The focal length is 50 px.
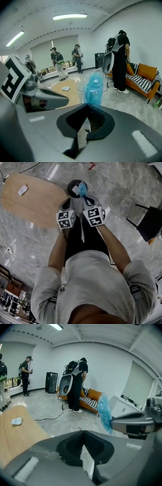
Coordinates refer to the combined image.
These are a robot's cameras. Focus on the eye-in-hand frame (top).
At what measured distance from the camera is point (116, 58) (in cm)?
70.5

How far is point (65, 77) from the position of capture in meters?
2.692

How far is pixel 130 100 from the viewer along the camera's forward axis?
646mm

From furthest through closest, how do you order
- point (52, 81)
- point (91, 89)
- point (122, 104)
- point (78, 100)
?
point (52, 81) → point (122, 104) → point (78, 100) → point (91, 89)

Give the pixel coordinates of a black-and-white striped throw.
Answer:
[143, 79]

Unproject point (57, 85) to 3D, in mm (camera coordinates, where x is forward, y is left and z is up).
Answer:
(965, 486, -95)

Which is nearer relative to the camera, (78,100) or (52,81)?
(78,100)

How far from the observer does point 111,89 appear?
1.112 metres

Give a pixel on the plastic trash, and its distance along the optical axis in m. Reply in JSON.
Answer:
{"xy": [94, 86], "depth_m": 0.113}

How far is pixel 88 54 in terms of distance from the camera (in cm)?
294.8

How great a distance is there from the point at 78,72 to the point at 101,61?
159.4 centimetres

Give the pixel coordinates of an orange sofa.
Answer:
[137, 87]

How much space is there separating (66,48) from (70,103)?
3.324m

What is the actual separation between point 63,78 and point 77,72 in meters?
1.003

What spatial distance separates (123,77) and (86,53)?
2.855m

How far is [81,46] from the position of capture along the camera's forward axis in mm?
2708

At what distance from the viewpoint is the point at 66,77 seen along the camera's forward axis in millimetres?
2697

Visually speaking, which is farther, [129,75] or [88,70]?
[88,70]

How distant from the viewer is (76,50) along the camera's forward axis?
7.557 feet

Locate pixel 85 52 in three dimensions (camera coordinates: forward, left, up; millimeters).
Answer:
(2902, -266, 1864)
